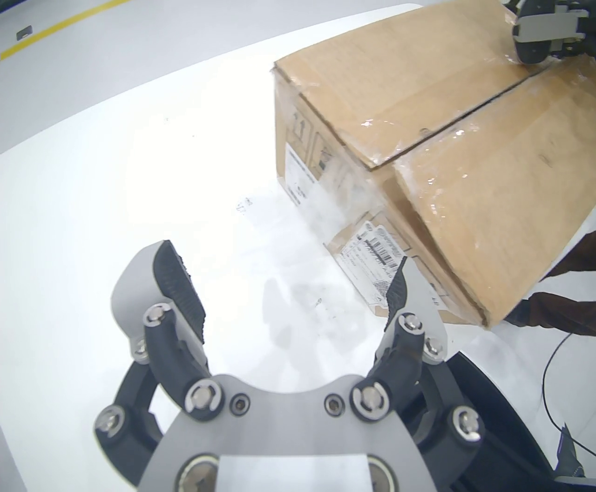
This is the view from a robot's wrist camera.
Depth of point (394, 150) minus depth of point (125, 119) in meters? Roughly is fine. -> Roughly -0.18 m.
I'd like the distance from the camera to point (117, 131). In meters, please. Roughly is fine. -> Roughly 0.33 m.
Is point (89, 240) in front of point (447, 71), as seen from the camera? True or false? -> False.
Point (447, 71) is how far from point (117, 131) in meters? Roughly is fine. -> Roughly 0.44 m.
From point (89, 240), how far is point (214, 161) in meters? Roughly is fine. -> Roughly 0.20 m.
